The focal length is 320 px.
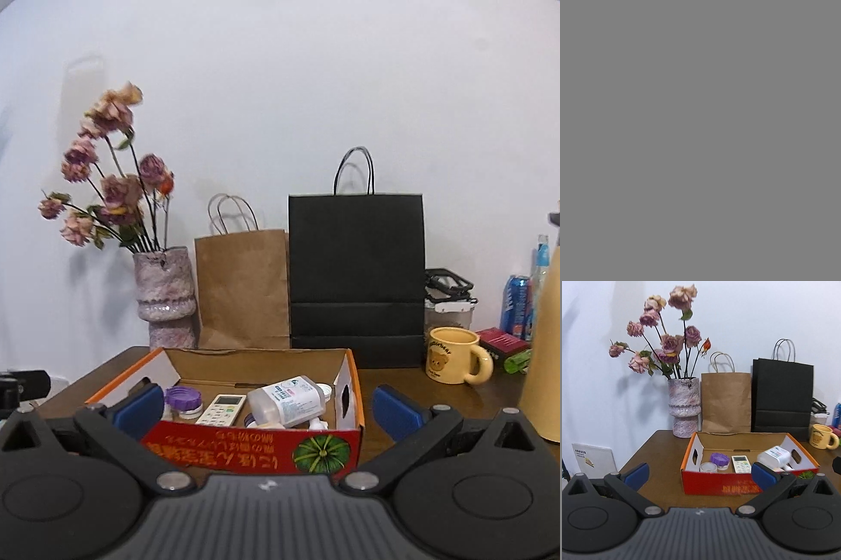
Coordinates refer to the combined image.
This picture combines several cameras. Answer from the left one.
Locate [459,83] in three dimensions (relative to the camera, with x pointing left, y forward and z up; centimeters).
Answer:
(-42.9, 57.0, 48.3)

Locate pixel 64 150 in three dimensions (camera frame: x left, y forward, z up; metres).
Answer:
(0.641, 0.753, 0.413)

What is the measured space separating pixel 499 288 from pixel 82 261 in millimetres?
1101

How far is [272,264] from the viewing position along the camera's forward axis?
0.645m

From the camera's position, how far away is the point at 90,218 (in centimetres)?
56.8

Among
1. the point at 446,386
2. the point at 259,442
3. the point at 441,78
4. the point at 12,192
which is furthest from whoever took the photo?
the point at 12,192

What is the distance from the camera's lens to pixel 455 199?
622 millimetres

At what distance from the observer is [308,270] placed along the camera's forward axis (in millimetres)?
586

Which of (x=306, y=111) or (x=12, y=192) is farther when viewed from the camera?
(x=12, y=192)

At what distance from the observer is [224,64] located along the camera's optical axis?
2.140 feet

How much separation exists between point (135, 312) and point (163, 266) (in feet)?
0.815

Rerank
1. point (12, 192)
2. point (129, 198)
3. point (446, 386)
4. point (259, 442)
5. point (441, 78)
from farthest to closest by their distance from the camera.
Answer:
point (12, 192), point (441, 78), point (129, 198), point (446, 386), point (259, 442)

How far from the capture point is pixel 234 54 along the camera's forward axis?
64.4 centimetres

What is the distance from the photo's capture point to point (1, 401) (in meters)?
0.111

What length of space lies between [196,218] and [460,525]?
0.746 meters

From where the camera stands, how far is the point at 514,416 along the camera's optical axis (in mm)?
71

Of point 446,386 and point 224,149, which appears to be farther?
point 224,149

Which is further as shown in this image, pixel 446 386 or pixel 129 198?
pixel 129 198

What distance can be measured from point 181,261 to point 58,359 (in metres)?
0.651

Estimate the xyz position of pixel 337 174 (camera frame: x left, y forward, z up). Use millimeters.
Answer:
(-120, 636, 221)

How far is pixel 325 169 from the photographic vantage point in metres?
0.660

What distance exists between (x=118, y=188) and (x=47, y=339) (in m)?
0.709

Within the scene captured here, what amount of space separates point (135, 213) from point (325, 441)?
1.700 ft
